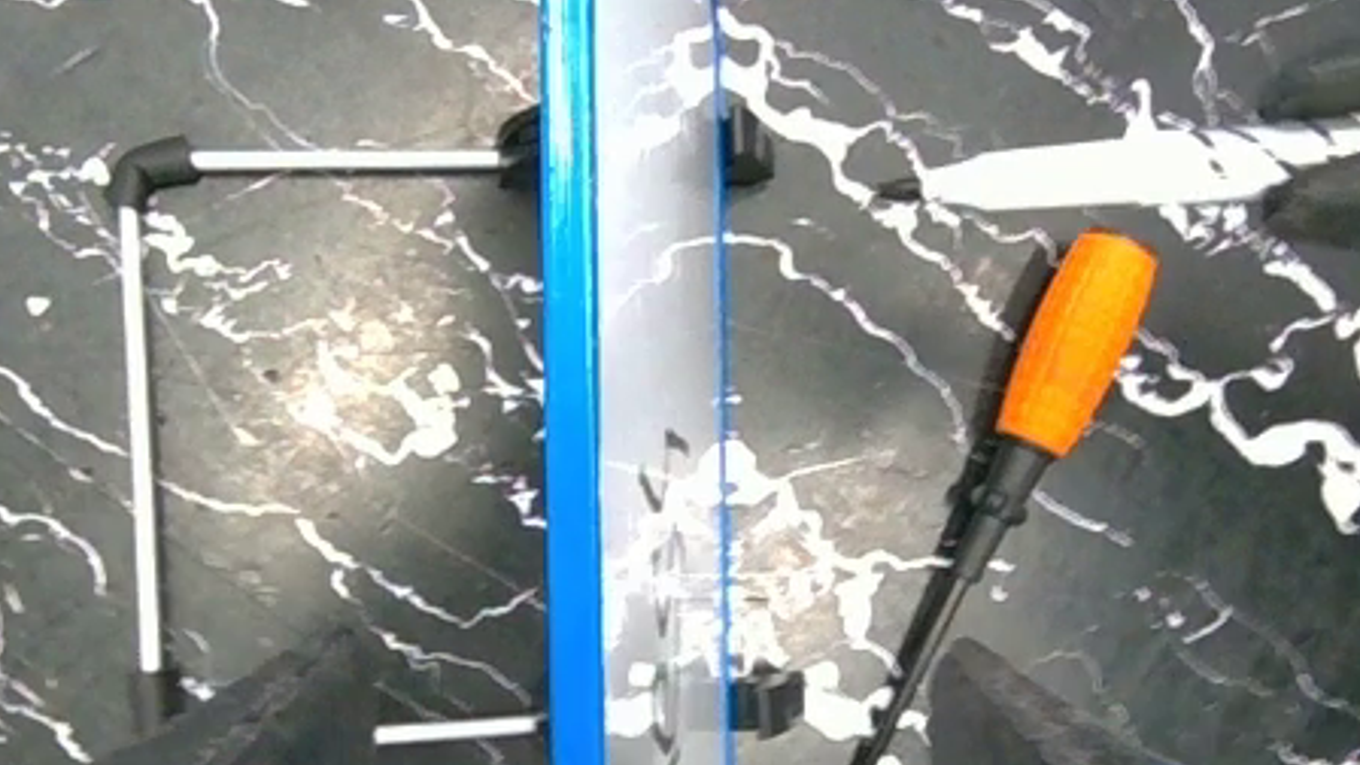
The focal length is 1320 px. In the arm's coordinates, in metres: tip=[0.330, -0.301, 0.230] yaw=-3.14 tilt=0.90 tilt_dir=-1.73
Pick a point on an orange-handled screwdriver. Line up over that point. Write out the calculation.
Orange-handled screwdriver: at (1088, 317)
Where the gripper would land: (492, 567)
Error right in the image ≈ 0.158 m
Error up in the image ≈ 0.070 m
Image right, in the arm's axes = (cos(yaw), sin(yaw)) = (cos(-3.14), sin(-3.14)) = (-1.000, -0.002)
Image up, in the arm's axes = (-sin(yaw), cos(yaw)) = (0.002, -1.000)
Move = error right · image right + error up · image up = 0.158 · (-1.000, -0.002) + 0.070 · (0.002, -1.000) = (-0.158, -0.070) m
New position = tip + move = (0.330, -0.301) + (-0.158, -0.070) = (0.172, -0.371) m
Distance to move = √((-0.158)² + (-0.070)²) = 0.173 m
Already lined up (within 0.02 m)? 0.173 ≥ 0.02, so no
